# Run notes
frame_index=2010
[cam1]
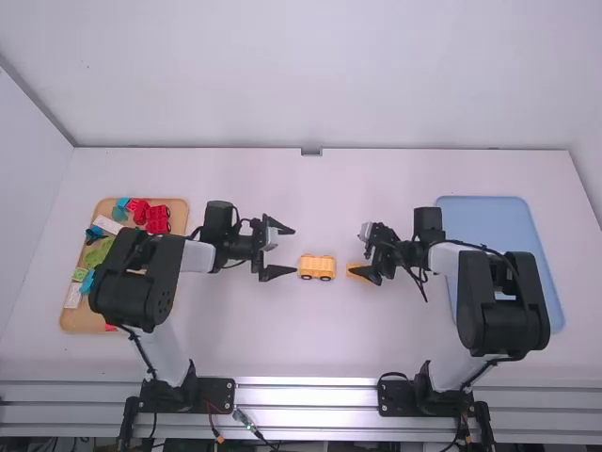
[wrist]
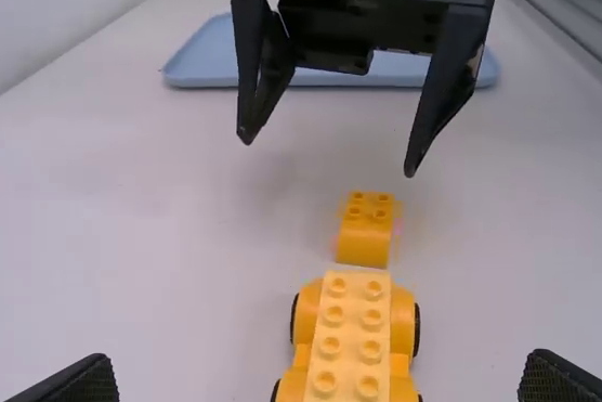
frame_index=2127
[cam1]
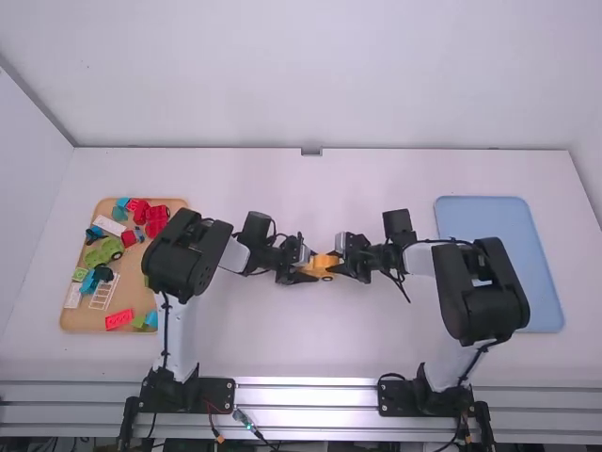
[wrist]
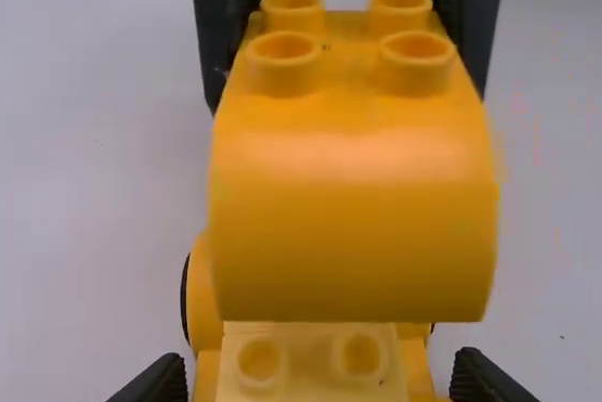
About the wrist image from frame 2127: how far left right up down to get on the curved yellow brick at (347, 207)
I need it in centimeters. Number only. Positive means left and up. -0.3, 5.3
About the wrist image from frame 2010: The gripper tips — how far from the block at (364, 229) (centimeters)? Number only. 16.5
